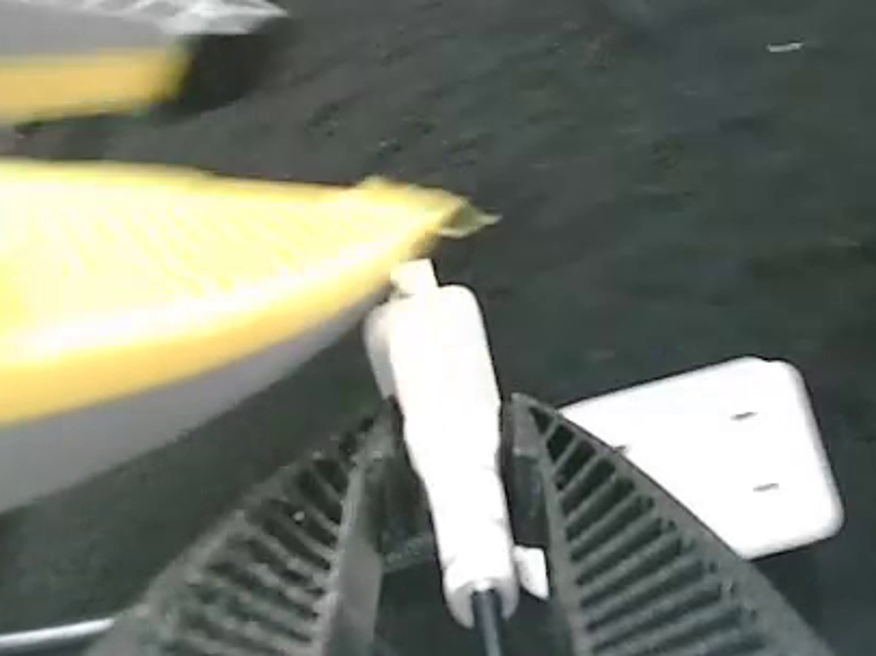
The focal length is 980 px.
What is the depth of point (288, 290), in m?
0.095
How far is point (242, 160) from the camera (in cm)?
19.7
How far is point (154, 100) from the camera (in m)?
0.126
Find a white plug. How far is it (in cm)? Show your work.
Position in the image: (428, 337)
Edge pixels: (409, 453), (500, 425)
Size in the image = √((500 - 409)² + (453 - 425)²) = 95 px
Actual size ≈ 1.2 cm
Depth = focal length · actual size / size in the image = 980 · 1.2 / 95 = 12.4 cm
